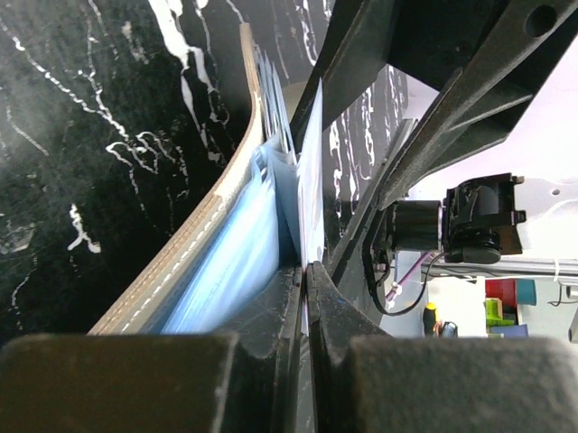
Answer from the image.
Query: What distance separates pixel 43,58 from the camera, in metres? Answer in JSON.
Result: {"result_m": 0.105}
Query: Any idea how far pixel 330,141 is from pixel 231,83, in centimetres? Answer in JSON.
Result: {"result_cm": 13.3}
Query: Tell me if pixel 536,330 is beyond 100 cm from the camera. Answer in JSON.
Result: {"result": true}
